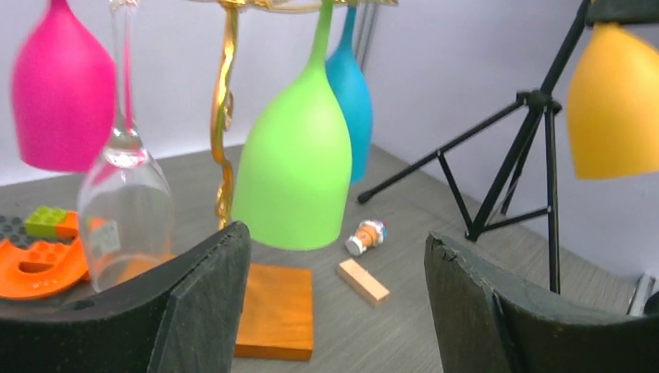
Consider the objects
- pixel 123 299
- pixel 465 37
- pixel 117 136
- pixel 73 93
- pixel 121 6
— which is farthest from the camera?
pixel 465 37

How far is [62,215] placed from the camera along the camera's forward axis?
1.623ft

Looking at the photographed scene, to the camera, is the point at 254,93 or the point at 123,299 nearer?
the point at 123,299

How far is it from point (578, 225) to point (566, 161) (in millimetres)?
126

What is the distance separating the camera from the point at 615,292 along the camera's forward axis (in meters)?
0.62

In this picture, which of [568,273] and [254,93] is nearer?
[568,273]

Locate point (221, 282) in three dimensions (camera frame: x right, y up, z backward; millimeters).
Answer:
(-30, -27, -114)

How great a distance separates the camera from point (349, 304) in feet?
1.61

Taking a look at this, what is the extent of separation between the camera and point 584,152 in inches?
11.65

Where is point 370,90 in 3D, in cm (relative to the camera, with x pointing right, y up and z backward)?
(10.4, 24.1, -100.1)

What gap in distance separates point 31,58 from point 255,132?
0.17m

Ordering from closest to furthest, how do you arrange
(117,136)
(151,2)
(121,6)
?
(121,6)
(117,136)
(151,2)

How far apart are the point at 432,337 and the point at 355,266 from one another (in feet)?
0.43

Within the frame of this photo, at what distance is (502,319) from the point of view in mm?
76

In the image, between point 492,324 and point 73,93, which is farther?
point 73,93

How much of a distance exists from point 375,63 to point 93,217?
2.725 feet

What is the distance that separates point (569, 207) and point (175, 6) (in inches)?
30.92

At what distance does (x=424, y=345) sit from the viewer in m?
0.46

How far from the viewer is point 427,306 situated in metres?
0.51

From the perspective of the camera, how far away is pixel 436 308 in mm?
128

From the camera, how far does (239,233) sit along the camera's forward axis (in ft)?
0.44

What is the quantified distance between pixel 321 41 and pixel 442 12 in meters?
0.69

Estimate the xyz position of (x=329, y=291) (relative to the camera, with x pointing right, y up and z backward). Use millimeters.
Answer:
(1, -133, -507)
